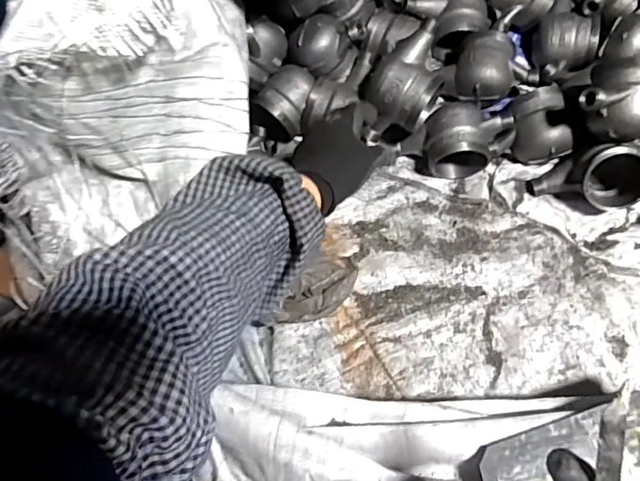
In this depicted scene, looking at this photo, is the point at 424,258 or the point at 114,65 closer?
the point at 114,65

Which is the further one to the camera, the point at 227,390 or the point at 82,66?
the point at 227,390

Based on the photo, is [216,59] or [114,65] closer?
[114,65]

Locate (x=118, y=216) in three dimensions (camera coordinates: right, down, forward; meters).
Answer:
(-0.193, -0.023, 0.465)

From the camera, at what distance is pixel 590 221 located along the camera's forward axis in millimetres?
650

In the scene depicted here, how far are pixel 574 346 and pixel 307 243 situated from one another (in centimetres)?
42.5

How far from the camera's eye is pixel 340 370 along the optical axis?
24.06 inches

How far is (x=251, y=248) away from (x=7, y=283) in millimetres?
286

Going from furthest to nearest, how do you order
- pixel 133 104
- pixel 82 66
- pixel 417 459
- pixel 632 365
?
1. pixel 632 365
2. pixel 417 459
3. pixel 133 104
4. pixel 82 66

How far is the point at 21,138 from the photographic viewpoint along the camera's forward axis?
1.252 feet

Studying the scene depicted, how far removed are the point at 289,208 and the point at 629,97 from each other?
1.413 feet

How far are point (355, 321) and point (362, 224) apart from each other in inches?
5.34

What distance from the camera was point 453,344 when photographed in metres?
0.618

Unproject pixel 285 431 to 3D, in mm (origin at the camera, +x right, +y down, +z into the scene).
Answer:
(-32, 174, 442)

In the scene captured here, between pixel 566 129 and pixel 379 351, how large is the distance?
0.369 meters

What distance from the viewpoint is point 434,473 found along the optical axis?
1.515 feet

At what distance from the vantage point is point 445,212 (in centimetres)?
66.9

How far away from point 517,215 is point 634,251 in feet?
0.495

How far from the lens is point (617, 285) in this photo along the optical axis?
632 millimetres

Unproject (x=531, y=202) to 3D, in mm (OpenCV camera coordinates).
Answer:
(288, -51, 659)

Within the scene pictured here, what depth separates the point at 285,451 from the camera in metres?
0.439

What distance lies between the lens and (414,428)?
45.1cm

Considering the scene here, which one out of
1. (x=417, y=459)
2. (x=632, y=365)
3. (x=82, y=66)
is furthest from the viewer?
(x=632, y=365)
